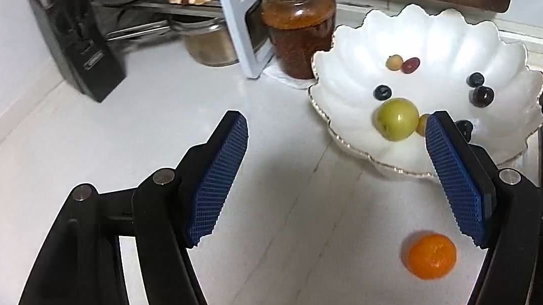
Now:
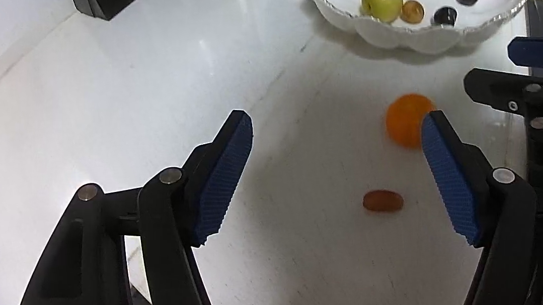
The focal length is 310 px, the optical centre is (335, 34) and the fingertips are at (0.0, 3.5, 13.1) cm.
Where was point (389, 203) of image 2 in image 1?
out of view
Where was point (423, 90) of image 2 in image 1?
[443, 225]
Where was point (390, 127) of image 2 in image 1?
[411, 262]
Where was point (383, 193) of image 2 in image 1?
out of view
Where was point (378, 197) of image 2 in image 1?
out of view
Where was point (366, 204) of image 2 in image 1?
out of view
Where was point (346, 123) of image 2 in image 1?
[368, 255]
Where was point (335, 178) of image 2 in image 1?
out of view
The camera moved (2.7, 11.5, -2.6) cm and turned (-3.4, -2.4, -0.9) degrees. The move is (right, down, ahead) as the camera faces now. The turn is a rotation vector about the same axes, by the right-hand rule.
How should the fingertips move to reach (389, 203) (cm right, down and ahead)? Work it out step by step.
Same point in image 1: out of view, so can't triangulate
Depth ~ 19.7 cm
Right of the camera ~ 3.8 cm
Down from the camera ~ 12.2 cm
Offset = (right, down, depth) - fingertips = (3.8, 12.2, 19.7) - (0.0, 3.5, 13.1) = (3.8, 8.7, 6.6) cm
Between the fingers? no
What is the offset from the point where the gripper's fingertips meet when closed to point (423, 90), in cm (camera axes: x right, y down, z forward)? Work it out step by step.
Same point in image 1: (443, 225)
Lens distortion: too large to triangulate
Depth ~ 29.4 cm
Right of the camera ~ 8.7 cm
Down from the camera ~ 5.5 cm
Offset = (right, down, depth) - fingertips = (8.7, 5.5, 29.4) - (0.0, 3.5, 13.1) = (8.7, 2.0, 16.3) cm
Between the fingers? no
